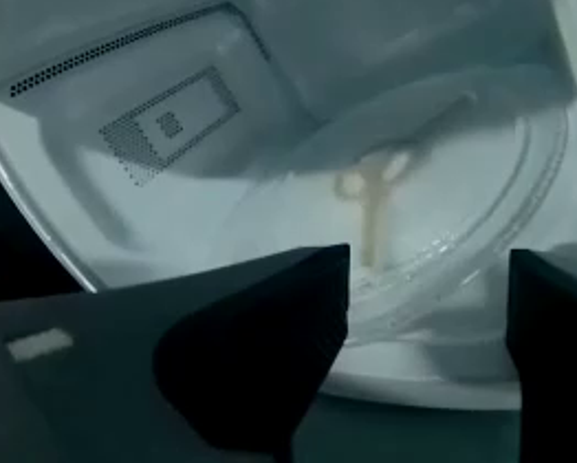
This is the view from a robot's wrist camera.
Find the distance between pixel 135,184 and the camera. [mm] The camera is 284mm from pixel 135,184.
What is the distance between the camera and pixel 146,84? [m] Around 0.284m.
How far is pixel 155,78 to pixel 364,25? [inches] About 8.0in, straight-line.
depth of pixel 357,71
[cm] Depth: 32.4cm.
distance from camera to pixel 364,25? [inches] Somewhere near 11.1in.
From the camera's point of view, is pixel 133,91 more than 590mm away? no
